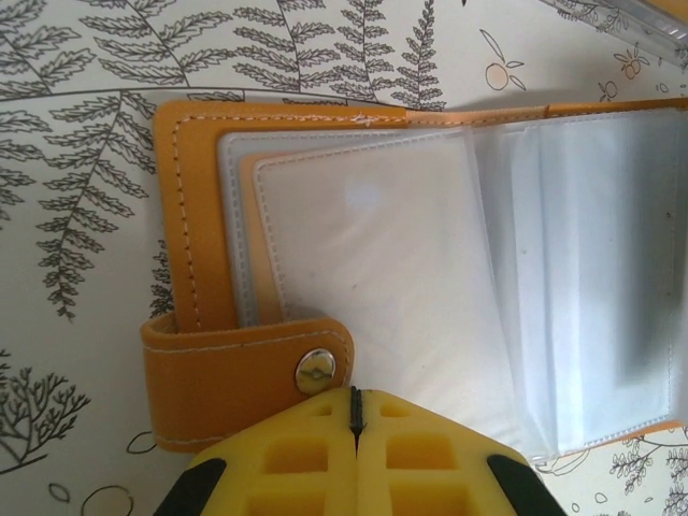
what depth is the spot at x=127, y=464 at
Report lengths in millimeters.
around 85mm

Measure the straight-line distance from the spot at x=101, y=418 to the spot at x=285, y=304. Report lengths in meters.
around 0.043m

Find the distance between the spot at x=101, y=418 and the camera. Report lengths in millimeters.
around 83mm

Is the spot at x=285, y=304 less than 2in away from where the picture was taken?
no

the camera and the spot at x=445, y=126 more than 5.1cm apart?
yes

